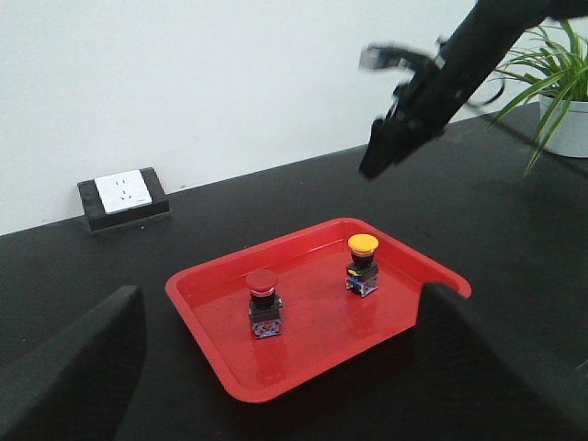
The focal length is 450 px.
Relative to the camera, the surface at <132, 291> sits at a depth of 11.0 centimeters.
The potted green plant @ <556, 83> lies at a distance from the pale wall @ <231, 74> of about 70.3 centimeters.
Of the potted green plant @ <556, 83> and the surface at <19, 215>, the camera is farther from the potted green plant @ <556, 83>.
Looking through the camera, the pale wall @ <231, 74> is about 96.8 centimeters away.
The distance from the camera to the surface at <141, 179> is 90.9 centimeters.
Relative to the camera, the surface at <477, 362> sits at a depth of 8.3 centimeters.
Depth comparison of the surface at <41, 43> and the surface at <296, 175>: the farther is the surface at <296, 175>.
